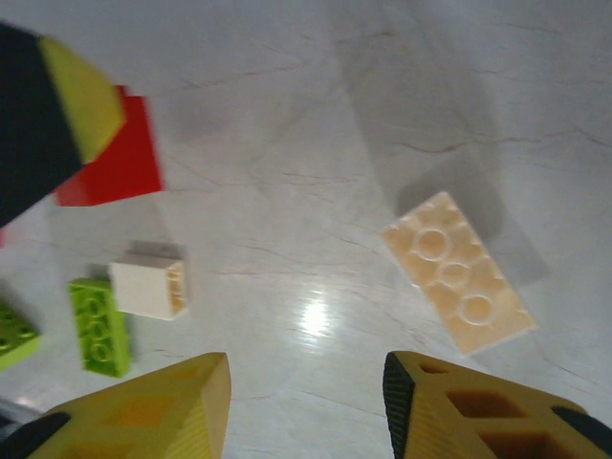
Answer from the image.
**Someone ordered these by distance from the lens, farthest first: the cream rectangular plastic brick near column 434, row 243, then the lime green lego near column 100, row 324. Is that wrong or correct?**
wrong

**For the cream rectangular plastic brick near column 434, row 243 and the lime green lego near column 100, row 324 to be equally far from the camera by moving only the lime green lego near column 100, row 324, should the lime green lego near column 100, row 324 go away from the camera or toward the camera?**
toward the camera

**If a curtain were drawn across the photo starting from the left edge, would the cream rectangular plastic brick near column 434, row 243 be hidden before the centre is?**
no

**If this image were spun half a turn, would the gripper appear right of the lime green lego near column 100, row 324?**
no

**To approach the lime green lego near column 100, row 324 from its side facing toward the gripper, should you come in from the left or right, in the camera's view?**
right

